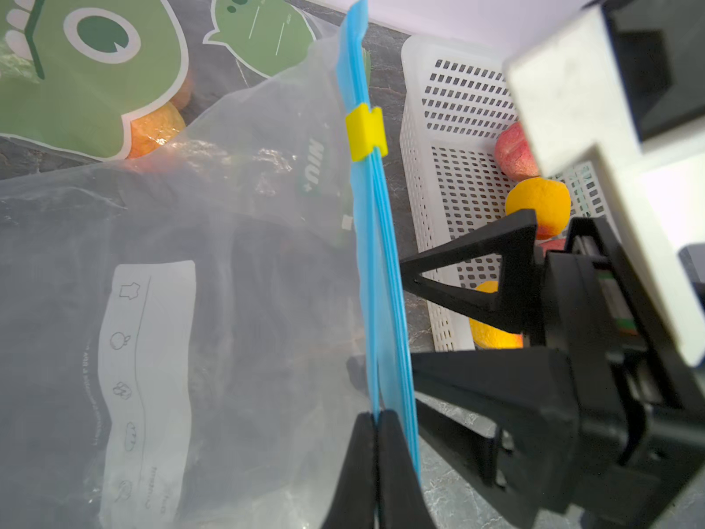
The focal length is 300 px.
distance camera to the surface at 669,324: 8 cm.
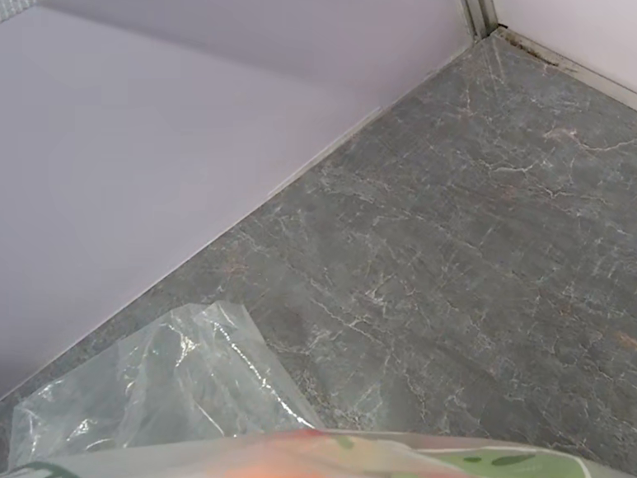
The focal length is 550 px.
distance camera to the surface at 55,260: 68 cm.
